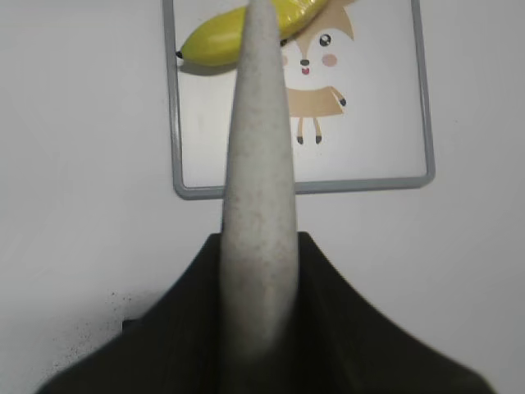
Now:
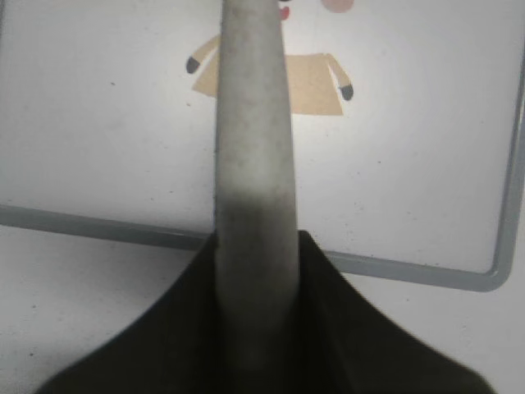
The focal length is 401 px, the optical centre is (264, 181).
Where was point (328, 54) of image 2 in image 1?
[331, 86]
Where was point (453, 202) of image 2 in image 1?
[401, 145]
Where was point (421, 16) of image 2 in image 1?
[368, 62]
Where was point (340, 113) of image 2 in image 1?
[341, 112]
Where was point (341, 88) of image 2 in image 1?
[340, 101]
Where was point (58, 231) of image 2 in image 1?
[216, 195]
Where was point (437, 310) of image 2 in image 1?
[405, 201]
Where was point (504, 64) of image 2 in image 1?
[410, 78]
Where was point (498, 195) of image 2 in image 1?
[420, 139]
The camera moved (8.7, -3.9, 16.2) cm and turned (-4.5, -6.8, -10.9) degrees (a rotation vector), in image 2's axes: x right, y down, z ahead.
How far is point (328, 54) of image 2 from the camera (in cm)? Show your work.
Match in image 1: (331, 86)
Lens distortion: small
Without the rotation = (331, 86) rotated by (4.5, 6.8, 10.9) degrees = (404, 69)
Parallax in x = 404 - 328 = 76 px
Pixels from centre = 404 - 264 = 140 px
Depth = (focal length × move right - pixels from centre × move ahead) / parallax = (401 × 8.7 - 140 × 16.2) / 76 = (3488.7 - 2268) / 76 = 1220.7 / 76 = 16.1 cm
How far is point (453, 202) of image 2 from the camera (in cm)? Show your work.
Match in image 1: (401, 145)
Lens distortion: small
Without the rotation = (401, 145) rotated by (4.5, 6.8, 10.9) degrees = (466, 143)
Parallax in y = 143 - 202 = -59 px
Pixels from centre = 143 - 181 = -38 px
Depth = (focal length × move down - pixels from centre × move ahead) / parallax = (401 × (-3.9) - (-38) × 16.2) / (-59) = (-1563.9 - (-615.6)) / (-59) = -948.3 / (-59) = 16.1 cm
